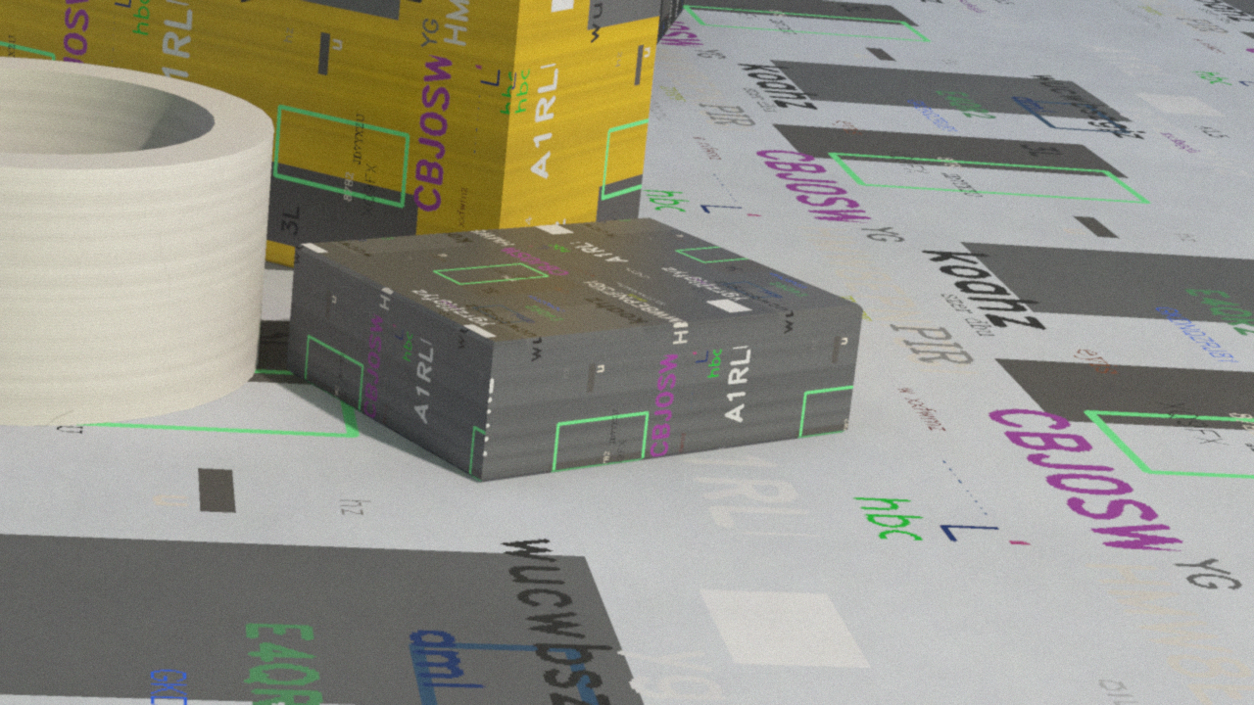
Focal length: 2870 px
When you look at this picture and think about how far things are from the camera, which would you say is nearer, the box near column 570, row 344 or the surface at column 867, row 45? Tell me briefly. The box near column 570, row 344 is closer.
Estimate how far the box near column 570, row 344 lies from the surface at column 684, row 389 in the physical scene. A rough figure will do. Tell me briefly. Roughly 30mm in a straight line.
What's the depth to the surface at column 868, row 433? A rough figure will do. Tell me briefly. The surface at column 868, row 433 sits about 569mm away.
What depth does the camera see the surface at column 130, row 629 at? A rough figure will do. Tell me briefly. 436mm from the camera.
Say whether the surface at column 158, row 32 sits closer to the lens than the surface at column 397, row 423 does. No.
